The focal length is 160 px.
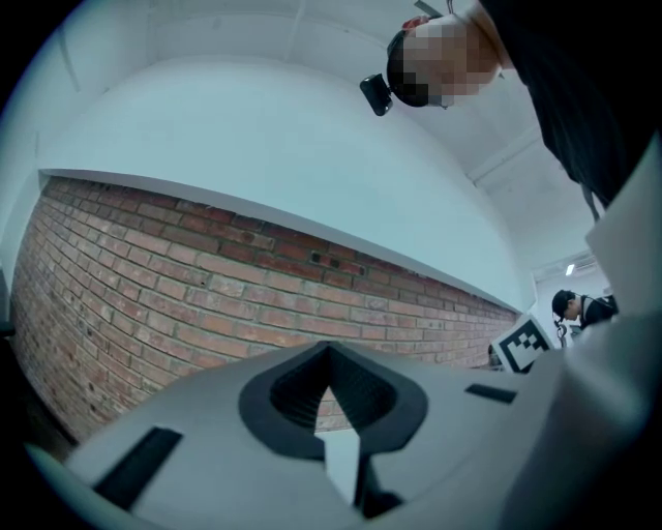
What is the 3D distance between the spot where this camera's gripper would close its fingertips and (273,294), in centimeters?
41.4

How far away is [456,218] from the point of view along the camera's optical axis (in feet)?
2.612

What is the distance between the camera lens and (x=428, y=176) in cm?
79.5

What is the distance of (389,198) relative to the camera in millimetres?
576

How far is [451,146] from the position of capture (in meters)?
1.299

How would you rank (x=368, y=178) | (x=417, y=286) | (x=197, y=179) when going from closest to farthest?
(x=197, y=179) → (x=368, y=178) → (x=417, y=286)

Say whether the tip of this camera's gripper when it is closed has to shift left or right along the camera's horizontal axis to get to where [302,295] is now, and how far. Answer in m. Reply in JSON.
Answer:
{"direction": "left", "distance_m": 0.096}

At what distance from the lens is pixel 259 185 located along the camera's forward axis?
1.299ft

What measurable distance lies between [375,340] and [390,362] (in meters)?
0.561

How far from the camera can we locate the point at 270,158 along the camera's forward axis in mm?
430

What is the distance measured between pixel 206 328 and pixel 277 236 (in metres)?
0.377

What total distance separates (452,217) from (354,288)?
0.769 m

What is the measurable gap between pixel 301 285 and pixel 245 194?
0.327 meters

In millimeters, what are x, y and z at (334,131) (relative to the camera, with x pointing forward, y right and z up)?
(579, 26, 602)

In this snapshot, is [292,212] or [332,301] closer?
[292,212]

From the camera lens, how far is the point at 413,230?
58.2cm

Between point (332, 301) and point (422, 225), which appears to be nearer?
point (332, 301)

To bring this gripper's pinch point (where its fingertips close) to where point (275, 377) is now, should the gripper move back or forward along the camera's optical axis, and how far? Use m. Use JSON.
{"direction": "back", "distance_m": 0.050}

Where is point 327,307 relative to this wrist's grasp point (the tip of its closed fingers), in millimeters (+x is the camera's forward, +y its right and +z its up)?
(419, -13, -95)

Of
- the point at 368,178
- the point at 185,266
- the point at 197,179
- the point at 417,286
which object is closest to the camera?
the point at 197,179

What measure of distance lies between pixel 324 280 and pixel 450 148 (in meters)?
2.210

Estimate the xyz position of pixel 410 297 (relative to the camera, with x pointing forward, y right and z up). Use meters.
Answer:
(0.673, 0.379, -0.152)

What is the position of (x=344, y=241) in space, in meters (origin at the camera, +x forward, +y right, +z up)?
(0.521, 0.054, 0.079)

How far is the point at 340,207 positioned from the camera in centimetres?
47.5

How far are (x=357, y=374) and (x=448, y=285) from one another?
3.376ft

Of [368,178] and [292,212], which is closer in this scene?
[292,212]

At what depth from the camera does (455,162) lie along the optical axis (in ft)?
4.107
